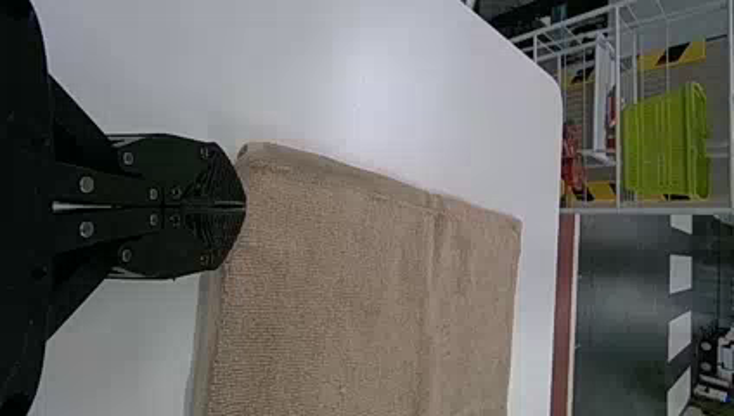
[INFO] the towel at (347, 286) observed depth: 0.8ft.
[INFO] pixel (606, 33) observed depth: 5.4ft.
[INFO] pixel (603, 307) observed depth: 10.7ft.
[INFO] pixel (599, 299) observed depth: 10.4ft.
[INFO] pixel (603, 92) observed depth: 5.5ft.
[INFO] pixel (457, 236) observed depth: 1.1ft.
[INFO] 3D distance between the towel at (347, 286) and pixel (475, 373): 0.6ft.
[INFO] viewer distance to pixel (475, 373): 1.1ft.
